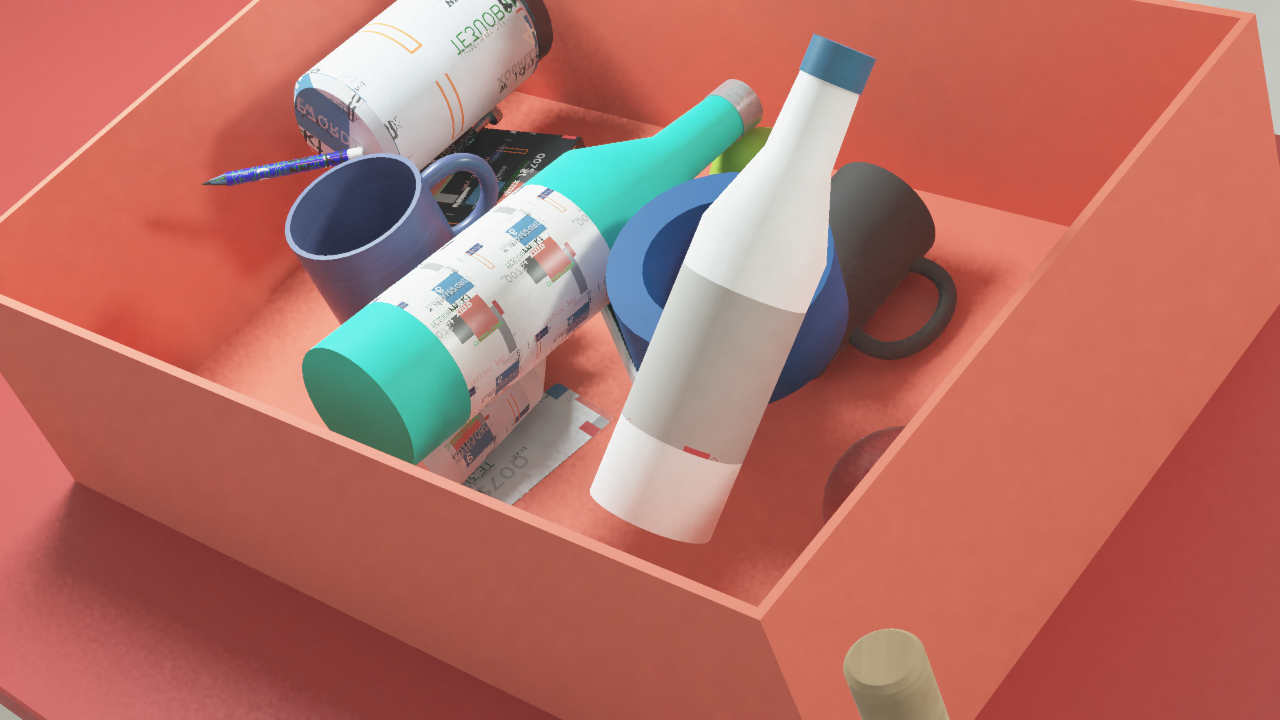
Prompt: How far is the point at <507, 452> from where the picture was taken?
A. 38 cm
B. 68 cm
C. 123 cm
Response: C

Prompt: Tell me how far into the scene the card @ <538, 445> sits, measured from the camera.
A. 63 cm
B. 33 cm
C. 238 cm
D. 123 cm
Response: D

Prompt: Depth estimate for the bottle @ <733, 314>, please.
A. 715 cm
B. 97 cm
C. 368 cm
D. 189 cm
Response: B

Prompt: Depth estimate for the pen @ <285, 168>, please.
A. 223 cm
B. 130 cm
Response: B

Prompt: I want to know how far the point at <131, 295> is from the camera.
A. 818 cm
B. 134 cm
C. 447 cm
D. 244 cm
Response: B

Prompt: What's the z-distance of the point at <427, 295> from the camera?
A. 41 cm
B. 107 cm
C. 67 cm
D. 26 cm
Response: B

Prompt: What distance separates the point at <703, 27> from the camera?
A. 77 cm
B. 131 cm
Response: B

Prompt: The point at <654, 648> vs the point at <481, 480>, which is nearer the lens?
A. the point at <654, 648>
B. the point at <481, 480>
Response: A

